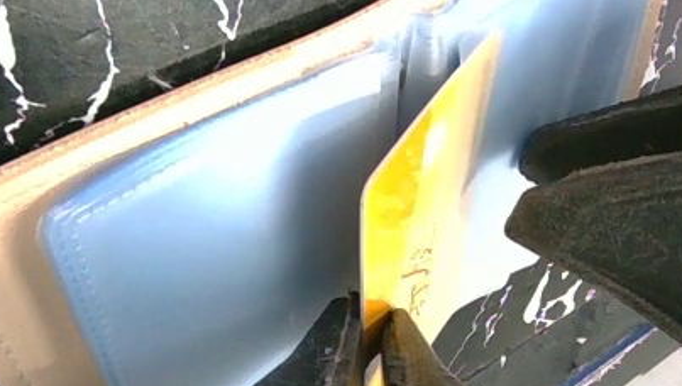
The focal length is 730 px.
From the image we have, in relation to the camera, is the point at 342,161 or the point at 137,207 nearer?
the point at 137,207

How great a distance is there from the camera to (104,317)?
0.358ft

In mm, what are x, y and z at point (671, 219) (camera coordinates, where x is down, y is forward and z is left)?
(5, 137, -63)

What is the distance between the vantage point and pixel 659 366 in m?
0.472

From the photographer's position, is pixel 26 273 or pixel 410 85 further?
pixel 410 85

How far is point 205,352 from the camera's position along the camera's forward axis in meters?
0.128

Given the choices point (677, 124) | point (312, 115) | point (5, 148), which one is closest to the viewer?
point (5, 148)

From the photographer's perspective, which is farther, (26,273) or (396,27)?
(396,27)

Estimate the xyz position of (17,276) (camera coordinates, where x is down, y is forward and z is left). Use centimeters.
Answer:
(1.1, 10.0, 4.3)

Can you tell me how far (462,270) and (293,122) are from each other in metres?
0.085

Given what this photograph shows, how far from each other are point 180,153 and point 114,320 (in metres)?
0.028

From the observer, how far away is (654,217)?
0.137 metres

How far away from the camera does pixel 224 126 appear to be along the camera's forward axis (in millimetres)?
108

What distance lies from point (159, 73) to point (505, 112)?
0.271 feet

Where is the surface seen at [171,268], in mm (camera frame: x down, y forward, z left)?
(12, 113, 26)

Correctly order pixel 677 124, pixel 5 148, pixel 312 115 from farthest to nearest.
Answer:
1. pixel 677 124
2. pixel 312 115
3. pixel 5 148

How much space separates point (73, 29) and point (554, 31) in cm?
9.9

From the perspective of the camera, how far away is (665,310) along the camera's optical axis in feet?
0.474

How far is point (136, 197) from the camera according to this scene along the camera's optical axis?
4.03 inches

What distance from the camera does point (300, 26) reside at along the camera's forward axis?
0.118 metres

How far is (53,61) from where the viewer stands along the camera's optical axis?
95 mm
